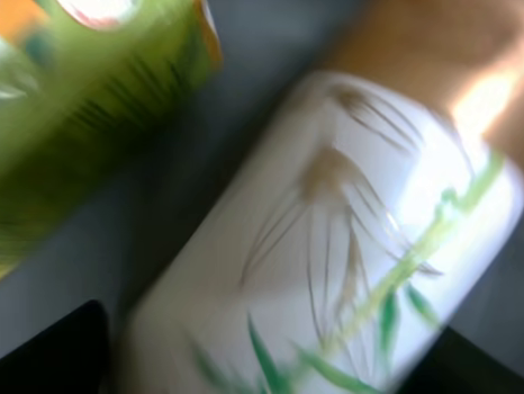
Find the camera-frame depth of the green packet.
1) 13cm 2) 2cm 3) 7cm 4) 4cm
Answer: 3) 7cm
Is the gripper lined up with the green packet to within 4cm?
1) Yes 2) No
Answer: 2) No
